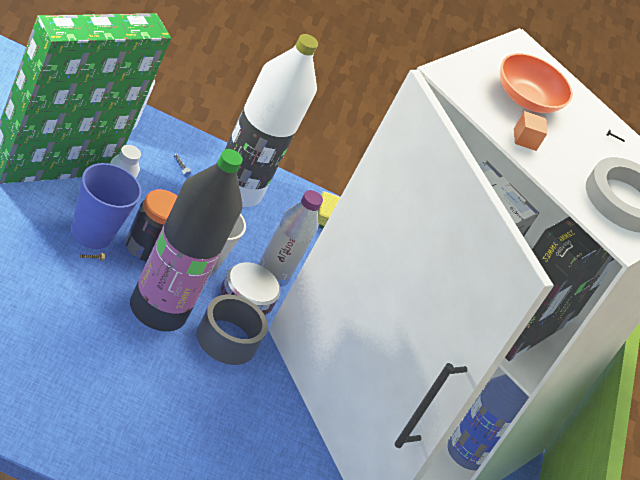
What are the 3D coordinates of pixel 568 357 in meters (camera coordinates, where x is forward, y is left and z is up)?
(2.378, -0.324, -0.153)

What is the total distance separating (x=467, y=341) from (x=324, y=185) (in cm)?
193.1

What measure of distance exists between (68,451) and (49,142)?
0.508 meters

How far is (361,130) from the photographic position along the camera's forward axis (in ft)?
14.402

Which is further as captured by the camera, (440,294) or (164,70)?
(164,70)

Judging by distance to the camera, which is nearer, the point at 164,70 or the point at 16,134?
the point at 16,134

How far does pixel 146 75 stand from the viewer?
2656 millimetres

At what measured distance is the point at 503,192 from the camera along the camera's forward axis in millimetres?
2419

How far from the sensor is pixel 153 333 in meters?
2.600

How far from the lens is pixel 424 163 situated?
2.342 metres

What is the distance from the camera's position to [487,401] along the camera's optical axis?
256.9 cm

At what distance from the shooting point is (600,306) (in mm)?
2293

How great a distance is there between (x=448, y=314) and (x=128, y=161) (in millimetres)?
625

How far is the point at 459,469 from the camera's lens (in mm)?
2637

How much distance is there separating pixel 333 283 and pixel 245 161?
348 mm

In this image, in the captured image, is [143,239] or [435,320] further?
[143,239]

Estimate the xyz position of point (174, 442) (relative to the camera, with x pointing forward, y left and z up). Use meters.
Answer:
(2.474, 0.197, -0.275)
